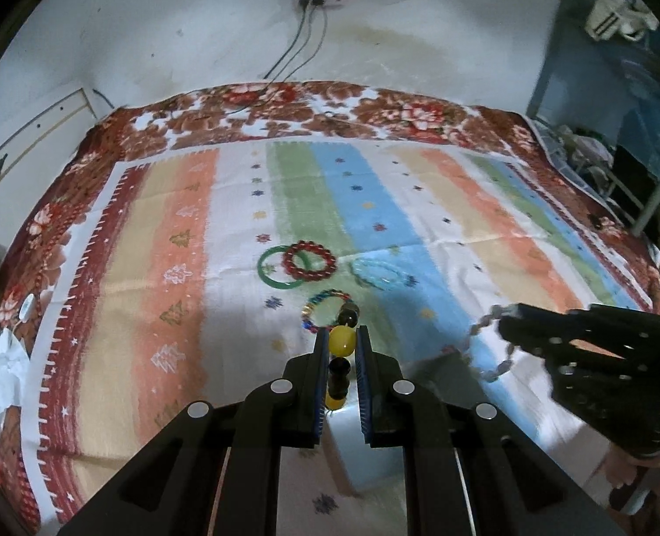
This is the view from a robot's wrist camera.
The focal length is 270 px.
Is the point at (231, 176) further away from the camera than the point at (521, 294)? Yes or no?
yes
Is the point at (257, 348) or is the point at (320, 151) the farther one from the camera?
the point at (320, 151)
I want the one farther from the camera, the striped cloth at pixel (292, 192) or the point at (181, 283). If it isn't there, say unknown.
the striped cloth at pixel (292, 192)
